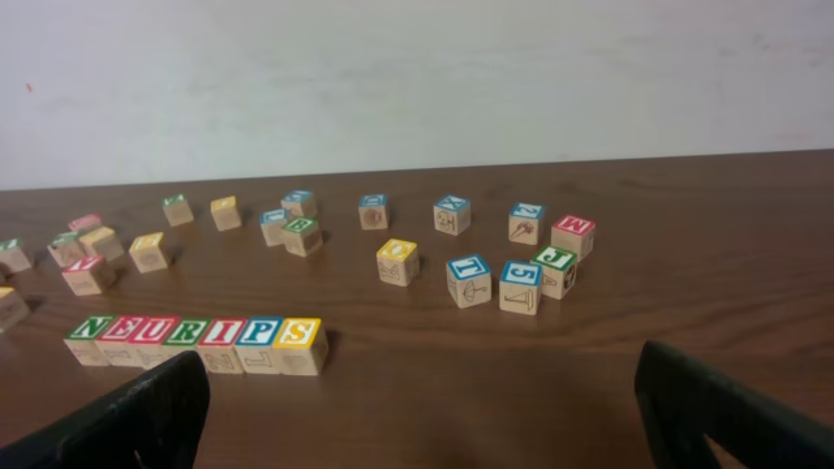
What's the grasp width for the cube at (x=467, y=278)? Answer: ~3.5 centimetres
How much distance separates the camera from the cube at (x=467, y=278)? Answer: ~34.8 centimetres
